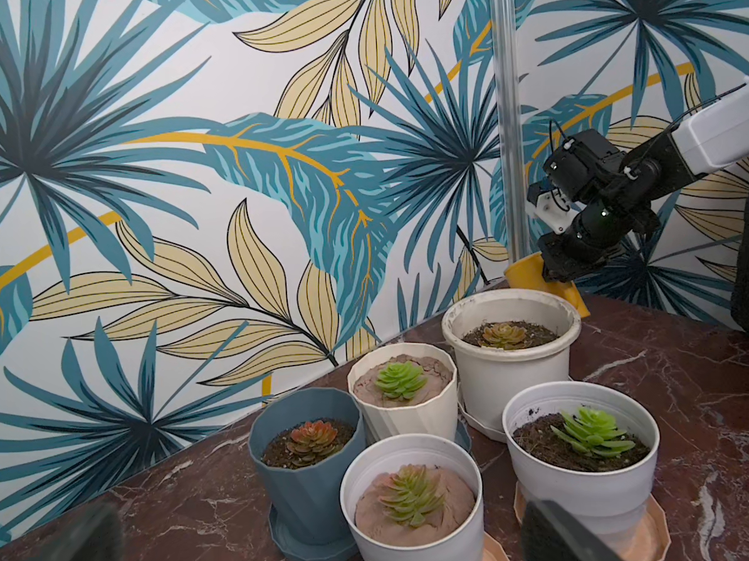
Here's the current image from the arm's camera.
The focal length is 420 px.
1. Please check if the blue-grey pot at column 305, row 491's width goes beyond 20 cm. Return JSON.
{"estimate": false}
